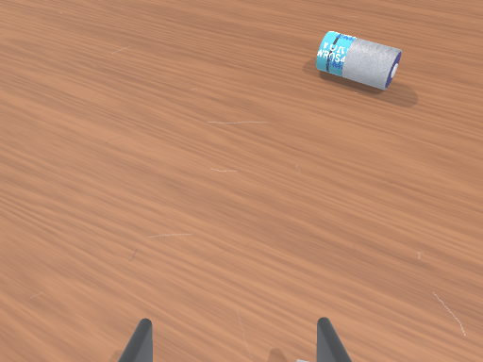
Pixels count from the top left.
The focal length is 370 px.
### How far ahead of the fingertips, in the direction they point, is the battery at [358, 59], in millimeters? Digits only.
170

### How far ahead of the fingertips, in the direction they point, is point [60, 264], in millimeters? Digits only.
57

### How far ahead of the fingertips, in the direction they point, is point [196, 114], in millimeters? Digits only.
156

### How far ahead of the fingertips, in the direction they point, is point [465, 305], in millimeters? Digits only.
38

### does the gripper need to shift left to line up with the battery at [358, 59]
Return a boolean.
false

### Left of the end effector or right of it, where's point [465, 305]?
right

